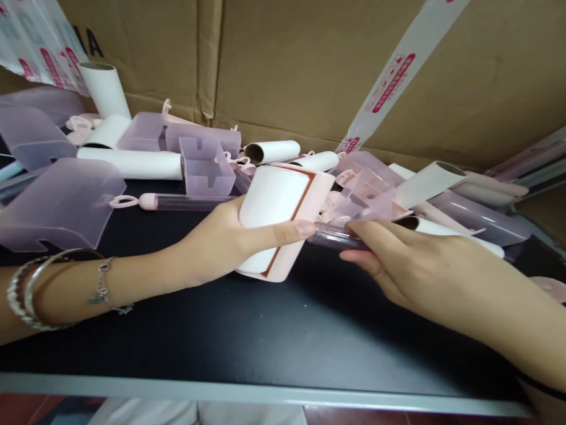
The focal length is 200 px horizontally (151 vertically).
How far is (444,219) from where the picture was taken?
12.89 inches

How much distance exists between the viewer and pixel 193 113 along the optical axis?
0.300 meters

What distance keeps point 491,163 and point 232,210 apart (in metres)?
0.528

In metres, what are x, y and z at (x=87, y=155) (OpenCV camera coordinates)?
(-0.204, -0.078, 0.174)

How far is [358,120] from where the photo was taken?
337 mm

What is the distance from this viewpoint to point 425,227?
0.880 ft

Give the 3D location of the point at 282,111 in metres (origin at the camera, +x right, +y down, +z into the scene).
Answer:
(-0.003, -0.213, 0.315)

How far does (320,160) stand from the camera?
0.326 meters

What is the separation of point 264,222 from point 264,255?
0.036 m

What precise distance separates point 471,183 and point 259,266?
0.470 meters

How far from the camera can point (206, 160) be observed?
0.281 m

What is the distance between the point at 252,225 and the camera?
0.473 ft

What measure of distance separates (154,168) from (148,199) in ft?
0.197

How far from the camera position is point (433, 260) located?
13.1 centimetres

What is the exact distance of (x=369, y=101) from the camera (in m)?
0.313

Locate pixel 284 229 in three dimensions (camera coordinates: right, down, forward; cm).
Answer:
(0.0, 1.5, 12.9)
